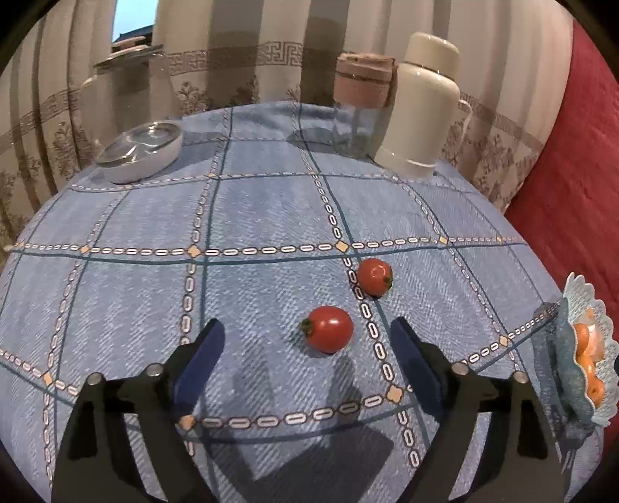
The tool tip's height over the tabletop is 0.025m.
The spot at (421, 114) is 0.099m above the tabletop.
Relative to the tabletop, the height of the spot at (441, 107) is 0.122m.
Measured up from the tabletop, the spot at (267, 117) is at 0.026m.
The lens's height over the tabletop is 0.144m.
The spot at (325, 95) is 0.060m above the tabletop.
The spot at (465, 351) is 0.000m above the tabletop.
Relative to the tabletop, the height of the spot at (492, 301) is 0.000m.
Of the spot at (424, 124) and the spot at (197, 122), the spot at (424, 124) is higher.
